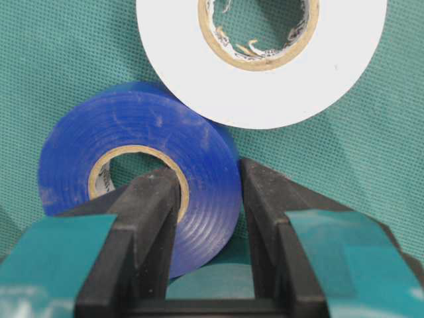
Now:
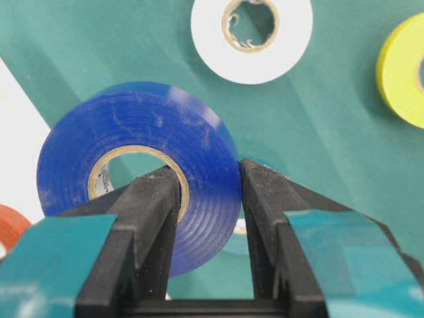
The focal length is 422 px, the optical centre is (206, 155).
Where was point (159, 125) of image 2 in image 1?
moved
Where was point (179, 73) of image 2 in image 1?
hidden
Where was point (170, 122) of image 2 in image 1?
moved
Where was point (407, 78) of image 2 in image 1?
out of view
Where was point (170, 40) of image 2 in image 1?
[100, 36]
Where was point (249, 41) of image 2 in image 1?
[252, 42]
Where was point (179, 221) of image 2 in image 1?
moved
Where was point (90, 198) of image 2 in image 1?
moved
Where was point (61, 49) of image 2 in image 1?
out of view
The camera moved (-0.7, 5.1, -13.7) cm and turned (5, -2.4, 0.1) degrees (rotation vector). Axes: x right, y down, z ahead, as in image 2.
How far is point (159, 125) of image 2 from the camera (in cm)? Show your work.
Match in image 1: it moved, so can't triangulate
Estimated depth ≈ 13.1 cm
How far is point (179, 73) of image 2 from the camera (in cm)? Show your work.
Match in image 1: hidden, so can't triangulate
Estimated depth ≈ 29.9 cm
